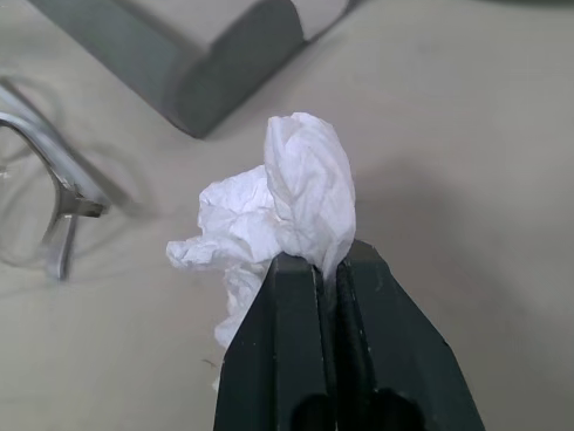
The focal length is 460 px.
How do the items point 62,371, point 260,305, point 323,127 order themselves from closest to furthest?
1. point 260,305
2. point 323,127
3. point 62,371

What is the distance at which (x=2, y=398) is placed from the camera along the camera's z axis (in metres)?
0.14

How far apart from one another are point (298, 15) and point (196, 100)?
0.157ft

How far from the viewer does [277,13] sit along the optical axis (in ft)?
0.52

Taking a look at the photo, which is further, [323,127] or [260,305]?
[323,127]

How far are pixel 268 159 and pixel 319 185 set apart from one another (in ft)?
0.05

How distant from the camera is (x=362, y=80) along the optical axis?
0.15 metres

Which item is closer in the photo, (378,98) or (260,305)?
(260,305)

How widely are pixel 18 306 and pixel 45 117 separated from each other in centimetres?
8.5

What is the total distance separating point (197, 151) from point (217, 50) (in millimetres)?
34

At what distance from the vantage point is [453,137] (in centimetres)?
13.4

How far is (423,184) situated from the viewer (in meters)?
0.13

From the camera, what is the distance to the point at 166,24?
0.657 feet

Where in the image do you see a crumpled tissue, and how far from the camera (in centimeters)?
(281,204), 9.2 centimeters

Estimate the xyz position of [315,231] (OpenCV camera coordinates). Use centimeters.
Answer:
(0.5, 0.3, 8.4)

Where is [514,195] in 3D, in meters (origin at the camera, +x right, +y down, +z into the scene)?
(0.059, -0.005, 0.121)

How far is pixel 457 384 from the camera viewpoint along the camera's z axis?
61 mm

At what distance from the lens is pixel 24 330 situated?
0.487 ft
